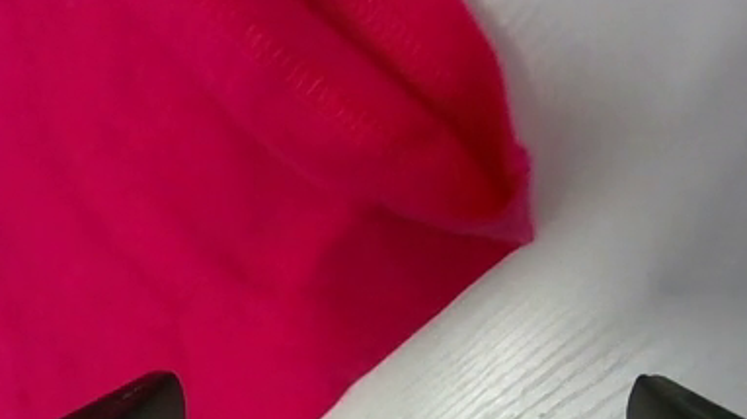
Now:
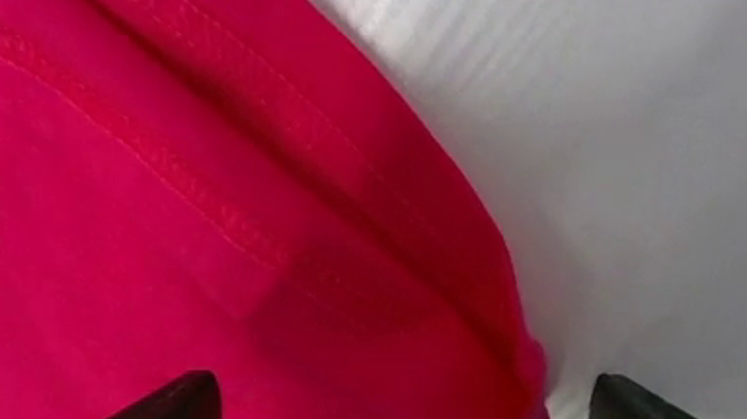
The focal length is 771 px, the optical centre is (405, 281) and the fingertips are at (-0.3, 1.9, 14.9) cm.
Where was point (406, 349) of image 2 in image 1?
[411, 171]
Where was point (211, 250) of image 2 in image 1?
[235, 74]
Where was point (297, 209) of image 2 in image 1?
[313, 35]
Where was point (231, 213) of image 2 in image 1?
[254, 36]
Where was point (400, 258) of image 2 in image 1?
[406, 86]
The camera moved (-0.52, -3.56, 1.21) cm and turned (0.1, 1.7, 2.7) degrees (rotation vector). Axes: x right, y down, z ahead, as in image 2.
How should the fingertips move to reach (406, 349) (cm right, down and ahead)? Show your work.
In image 1: (411, 171)
Lens distortion: small
With the camera's turn undone = (411, 171) rotated by (-0.1, -1.7, -2.7) degrees = (383, 173)
Disparity in y = 173 - 349 = -176 px
Pixels from centre = 173 - 281 = -108 px
Depth = (focal length × move down - pixels from centre × move ahead) / disparity = (771 × (-3.56) - (-108) × 1.21) / (-176) = (-2744.76 - (-130.68)) / (-176) = -2614.08 / (-176) = 14.9 cm
Right of the camera = (x - centre x) × depth / focal length = (406 - 405) × 14.9 / 771 = 0.0 cm
Down from the camera = (y - centre y) × depth / focal length = (349 - 281) × 14.9 / 771 = 1.3 cm
From the fingertips = (right, down, depth) - fingertips = (0.0, 1.3, 14.9) - (-0.3, 1.9, 14.9) = (0.3, -0.6, 0.0) cm
Is that point where the fingertips would close? yes
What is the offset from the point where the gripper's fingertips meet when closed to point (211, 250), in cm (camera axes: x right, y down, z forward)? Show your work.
In image 1: (235, 74)
Lens distortion: small
With the camera's turn undone = (235, 74) rotated by (-0.1, -1.7, -2.7) degrees = (201, 83)
Disparity in y = 83 - 250 = -167 px
Pixels from centre = 83 - 281 = -198 px
Depth = (focal length × move down - pixels from centre × move ahead) / disparity = (771 × (-3.56) - (-198) × 1.21) / (-167) = (-2744.76 - (-239.58)) / (-167) = -2505.18 / (-167) = 15.0 cm
Right of the camera = (x - centre x) × depth / focal length = (211 - 405) × 15.0 / 771 = -3.8 cm
Down from the camera = (y - centre y) × depth / focal length = (250 - 281) × 15.0 / 771 = -0.6 cm
From the fingertips = (right, down, depth) - fingertips = (-3.8, -0.6, 15.0) - (-0.3, 1.9, 14.9) = (-3.5, -2.5, 0.1) cm
Is that point where the fingertips would close? no
